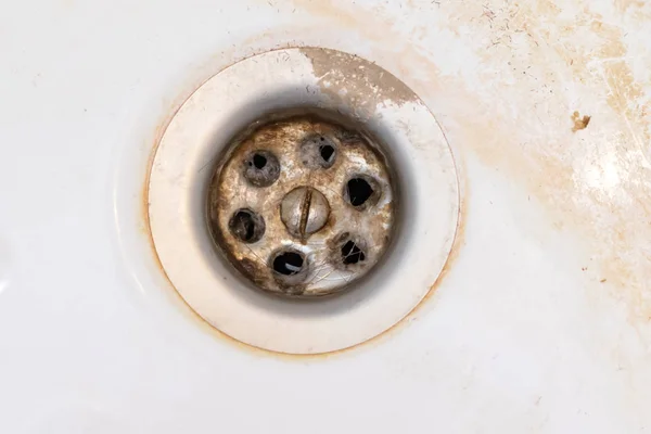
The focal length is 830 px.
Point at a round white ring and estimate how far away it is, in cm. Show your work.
Position in the image: (293, 92)
Edges: (150, 209), (456, 186)
Size in the image = √((456 - 150)² + (209 - 186)²) = 307 px
Physical size ≈ 6.4 cm
Depth = focal length × physical size / size in the image = 830 × 6.4 / 307 = 17.3 cm
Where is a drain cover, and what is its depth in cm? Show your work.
Position in the image: (302, 205)
Edges: (208, 201), (393, 212)
Size in the image = √((393 - 208)² + (212 - 201)²) = 185 px
Physical size ≈ 4.0 cm
Depth = focal length × physical size / size in the image = 830 × 4.0 / 185 = 17.9 cm
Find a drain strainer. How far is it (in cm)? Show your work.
Position in the image: (304, 200)
Edges: (150, 213), (458, 189)
Size in the image = √((458 - 150)² + (213 - 189)²) = 309 px
Physical size ≈ 6.5 cm
Depth = focal length × physical size / size in the image = 830 × 6.5 / 309 = 17.5 cm
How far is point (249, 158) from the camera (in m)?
0.18
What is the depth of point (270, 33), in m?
0.17
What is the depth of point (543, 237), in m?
0.18
